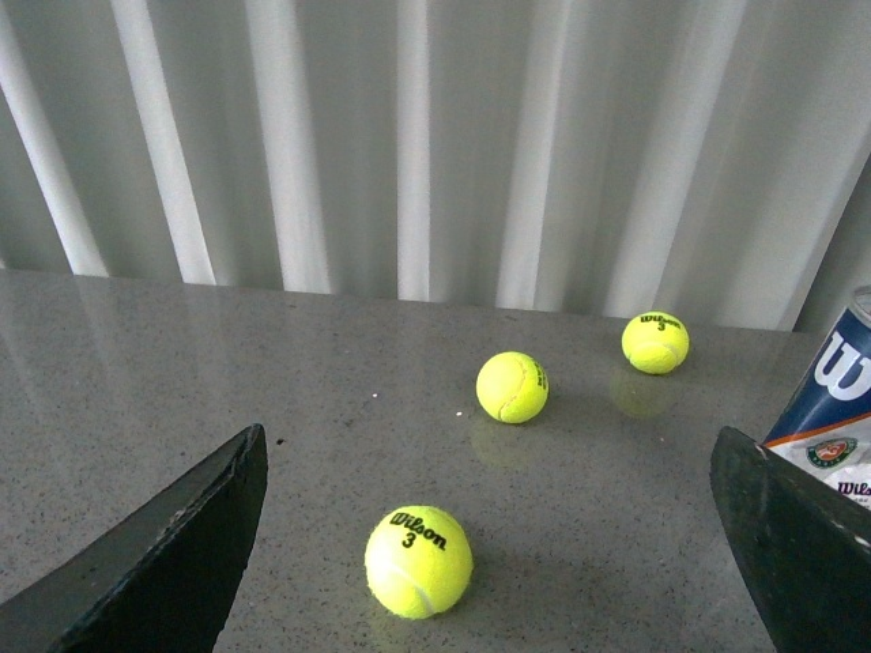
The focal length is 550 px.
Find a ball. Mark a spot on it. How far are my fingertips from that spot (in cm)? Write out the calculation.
Where the fingertips would meet: pixel (482, 448), depth ~ 10.2 cm
Ball: pixel (418, 561), depth ~ 32.5 cm
Forward = object depth - fingertip depth = 32.5 - 10.2 = 22.3 cm
Right of the fingertips ~ -1.9 cm
Down from the fingertips ~ 11.5 cm
Straight-line distance = sqrt(forward**2 + right**2 + down**2) = sqrt(22.3**2 + (-1.9)**2 + 11.5**2) = 25.2 cm
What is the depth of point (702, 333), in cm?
69.1
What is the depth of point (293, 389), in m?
0.547
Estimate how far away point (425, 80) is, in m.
0.563
